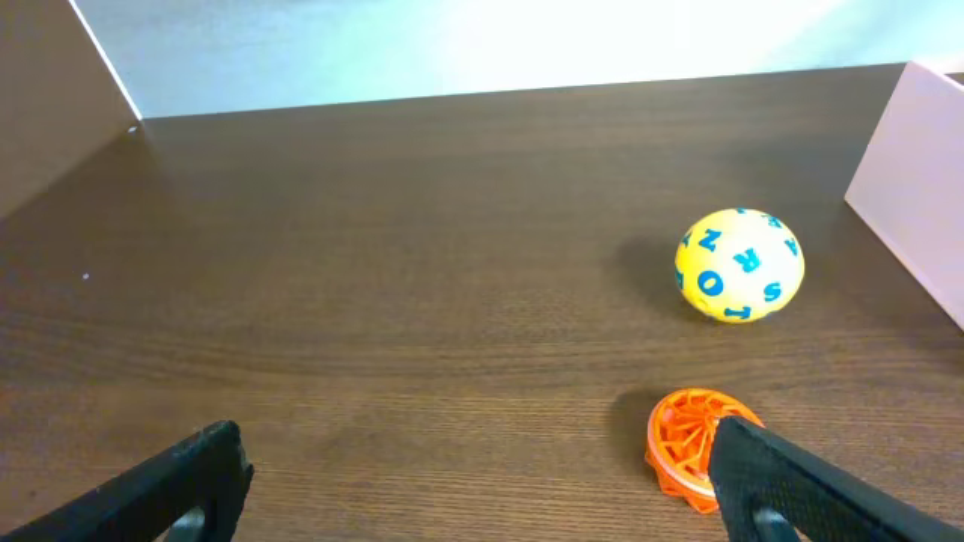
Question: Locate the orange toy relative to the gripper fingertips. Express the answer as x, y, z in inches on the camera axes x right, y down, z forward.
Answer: (3.8, 1.2, 5.2)

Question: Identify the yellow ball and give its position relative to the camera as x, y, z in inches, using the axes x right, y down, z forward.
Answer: (5.2, -0.4, 10.0)

